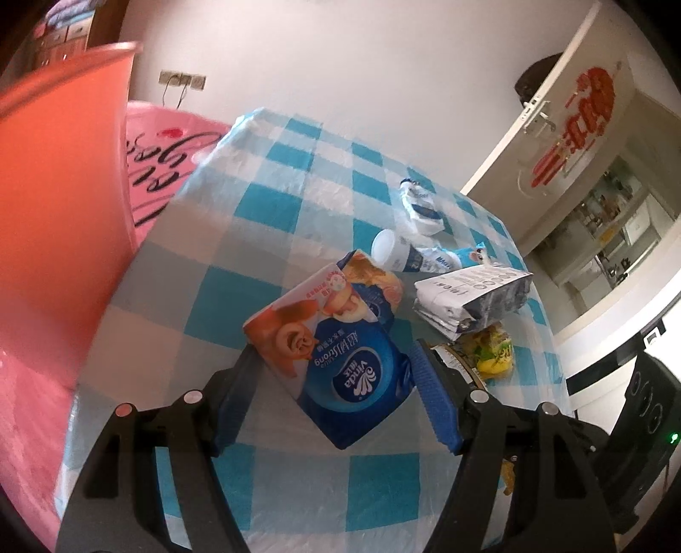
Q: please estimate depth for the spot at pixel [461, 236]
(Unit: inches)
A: The camera is 14.8 inches from the spot at pixel [461, 236].
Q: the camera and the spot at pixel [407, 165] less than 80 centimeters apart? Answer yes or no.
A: Yes.
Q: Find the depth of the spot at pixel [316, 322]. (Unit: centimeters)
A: About 11.1 centimeters from the camera.
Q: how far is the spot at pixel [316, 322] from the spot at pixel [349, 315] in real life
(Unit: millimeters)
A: Close to 15 millimeters.
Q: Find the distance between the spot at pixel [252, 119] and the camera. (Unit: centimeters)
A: About 32.9 centimeters from the camera.
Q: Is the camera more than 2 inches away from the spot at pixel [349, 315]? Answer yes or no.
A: Yes.
